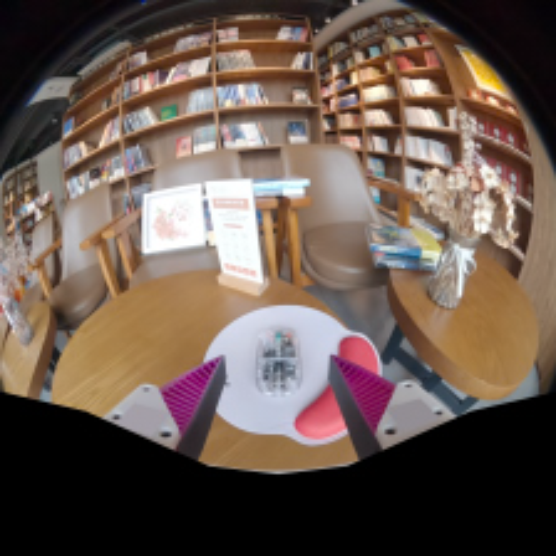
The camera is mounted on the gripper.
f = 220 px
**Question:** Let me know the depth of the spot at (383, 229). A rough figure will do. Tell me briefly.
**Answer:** The spot at (383, 229) sits about 0.56 meters away.

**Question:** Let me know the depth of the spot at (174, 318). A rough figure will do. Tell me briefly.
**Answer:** The spot at (174, 318) sits about 0.38 meters away.

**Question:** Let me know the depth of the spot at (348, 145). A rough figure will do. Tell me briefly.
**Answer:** The spot at (348, 145) sits about 2.84 meters away.

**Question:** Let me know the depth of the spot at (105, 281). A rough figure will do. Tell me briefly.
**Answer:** The spot at (105, 281) sits about 0.73 meters away.

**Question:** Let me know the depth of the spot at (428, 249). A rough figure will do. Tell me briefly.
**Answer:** The spot at (428, 249) sits about 0.46 meters away.

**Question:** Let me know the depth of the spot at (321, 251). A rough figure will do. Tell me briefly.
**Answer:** The spot at (321, 251) sits about 0.78 meters away.

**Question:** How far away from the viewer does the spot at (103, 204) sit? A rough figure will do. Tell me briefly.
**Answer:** Close to 0.80 meters.

